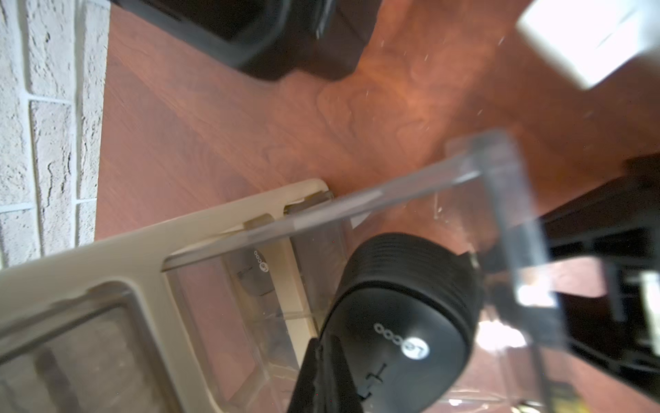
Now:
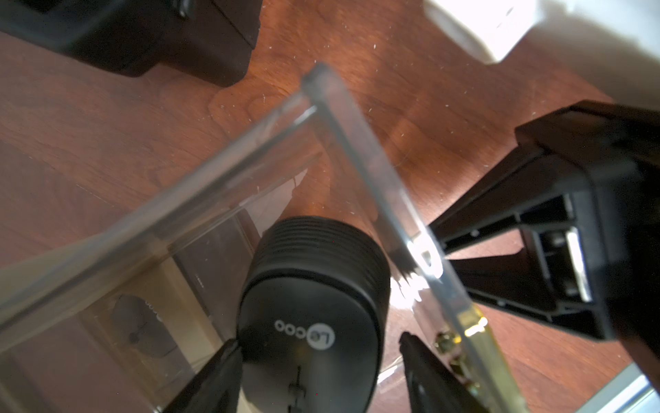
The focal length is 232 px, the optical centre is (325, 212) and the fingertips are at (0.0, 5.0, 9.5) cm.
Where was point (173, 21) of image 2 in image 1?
[310, 42]
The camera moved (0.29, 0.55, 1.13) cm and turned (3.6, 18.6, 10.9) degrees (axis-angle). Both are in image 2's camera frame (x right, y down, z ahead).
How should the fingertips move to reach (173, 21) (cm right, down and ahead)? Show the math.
In image 1: (310, 42)
Lens distortion: small
Without the rotation = (310, 42) rotated by (-3.6, -18.6, -10.9) degrees = (199, 61)
Parallax in y = 61 - 21 = 40 px
Pixels from centre = 61 - 212 = -151 px
Depth = (focal length * move down - pixels from centre * move ahead) / parallax = (232 * 0.55 - (-151) * 1.13) / 40 = (127.6 - (-170.63)) / 40 = 298.23 / 40 = 7.5 cm
Right of the camera: about -4.9 cm
Down from the camera: about -5.8 cm
Offset = (right, down, depth) - fingertips = (-4.9, -5.8, 7.5) - (0.0, 5.0, 9.5) = (-4.9, -10.8, -2.0) cm
If I closed now, would that point be between the fingertips? no
